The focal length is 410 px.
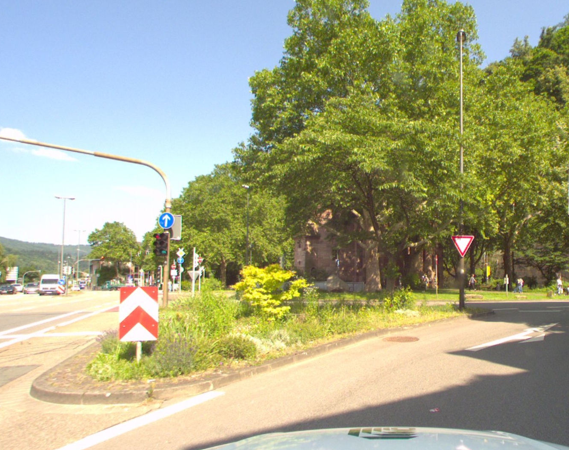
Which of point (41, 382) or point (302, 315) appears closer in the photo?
point (41, 382)

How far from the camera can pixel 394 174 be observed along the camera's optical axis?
408 inches

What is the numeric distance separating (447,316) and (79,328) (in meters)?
11.4

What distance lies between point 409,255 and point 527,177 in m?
16.5

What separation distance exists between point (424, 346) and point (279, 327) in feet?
12.1

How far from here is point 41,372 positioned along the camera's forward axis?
7.56m

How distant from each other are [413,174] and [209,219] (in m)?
71.7

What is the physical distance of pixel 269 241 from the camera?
3028 inches

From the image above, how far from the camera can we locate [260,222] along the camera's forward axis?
8115cm

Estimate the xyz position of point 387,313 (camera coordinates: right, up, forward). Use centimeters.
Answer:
(293, -244, 1113)

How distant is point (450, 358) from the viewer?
668 cm

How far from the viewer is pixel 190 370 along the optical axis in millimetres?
6135

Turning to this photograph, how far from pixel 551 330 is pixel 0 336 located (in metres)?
14.4

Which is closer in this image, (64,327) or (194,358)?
(194,358)

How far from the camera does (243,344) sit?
6.94 m

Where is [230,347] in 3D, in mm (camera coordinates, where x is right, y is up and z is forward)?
(-837, -2013, 7062)

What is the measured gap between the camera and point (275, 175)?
11.9 m

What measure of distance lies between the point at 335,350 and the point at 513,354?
3.40 metres

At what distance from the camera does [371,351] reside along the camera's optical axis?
7.73 metres

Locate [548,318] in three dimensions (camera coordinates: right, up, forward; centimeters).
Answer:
(807, -275, 1105)

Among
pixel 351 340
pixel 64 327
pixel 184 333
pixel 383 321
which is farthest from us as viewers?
pixel 64 327

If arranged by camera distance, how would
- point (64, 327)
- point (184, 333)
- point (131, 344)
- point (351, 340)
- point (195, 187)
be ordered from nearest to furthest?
point (184, 333) → point (131, 344) → point (351, 340) → point (64, 327) → point (195, 187)
